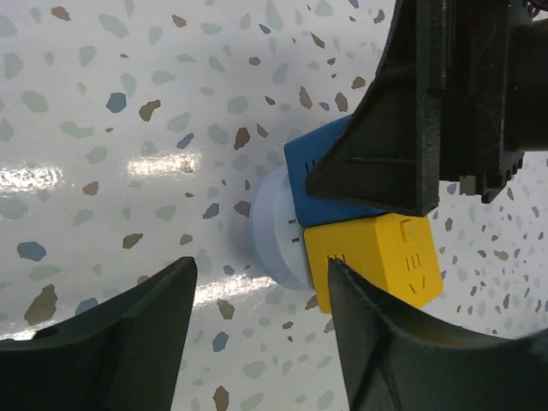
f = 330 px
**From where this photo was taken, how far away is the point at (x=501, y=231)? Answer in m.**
0.426 metres.

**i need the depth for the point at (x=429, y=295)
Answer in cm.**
20.0 centimetres.

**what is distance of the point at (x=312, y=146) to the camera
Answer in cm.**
20.7 centimetres.

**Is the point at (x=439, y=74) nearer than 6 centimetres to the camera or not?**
No.

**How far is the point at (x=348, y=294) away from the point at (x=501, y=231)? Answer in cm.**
41.3 centimetres.

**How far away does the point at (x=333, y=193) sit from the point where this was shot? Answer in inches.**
7.6 inches.

